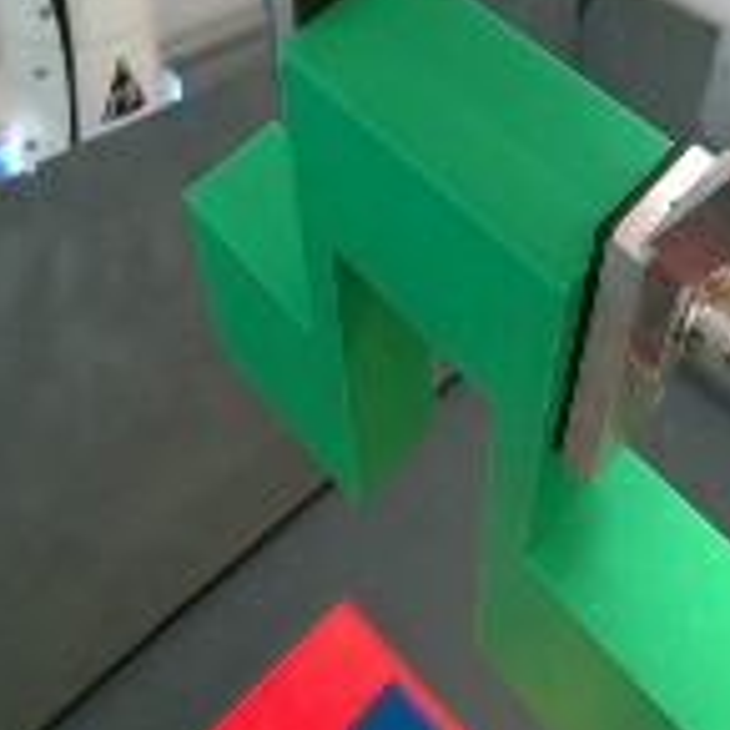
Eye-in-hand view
(1) For this image, determine the depth of pixel column 365, row 460.
Solution: Pixel column 365, row 460 sits about 201 millimetres away.
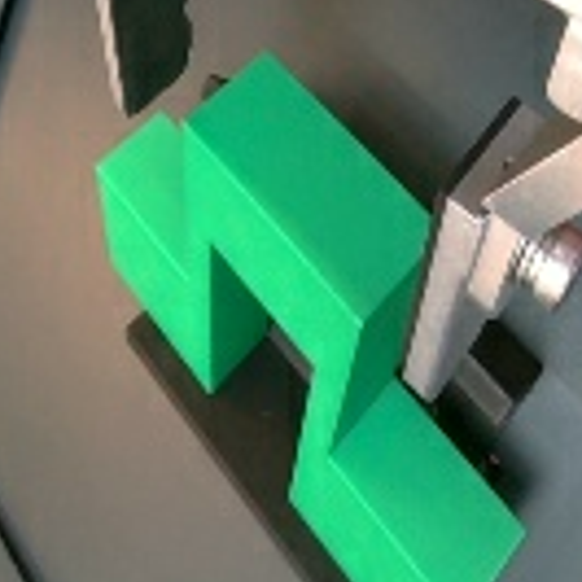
(2) For this image, determine the depth of pixel column 326, row 378.
Solution: Pixel column 326, row 378 sits about 176 millimetres away.
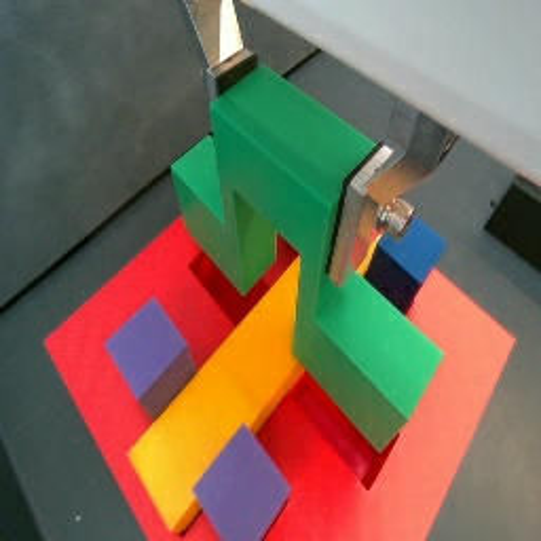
(3) For this image, determine the depth of pixel column 358, row 419.
Solution: Pixel column 358, row 419 sits about 173 millimetres away.
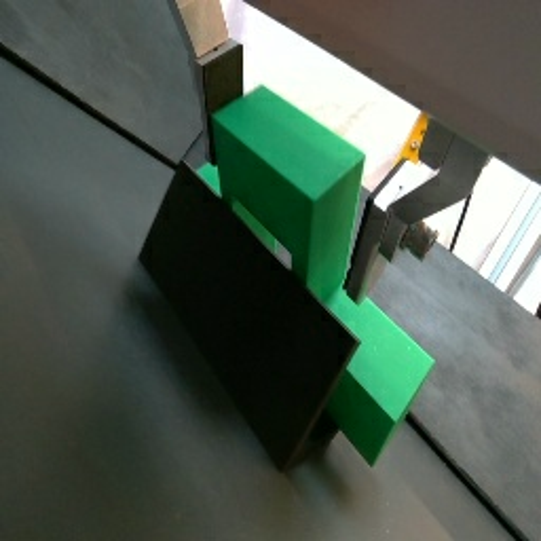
(4) For this image, determine the depth of pixel column 91, row 246.
Solution: Pixel column 91, row 246 sits about 161 millimetres away.
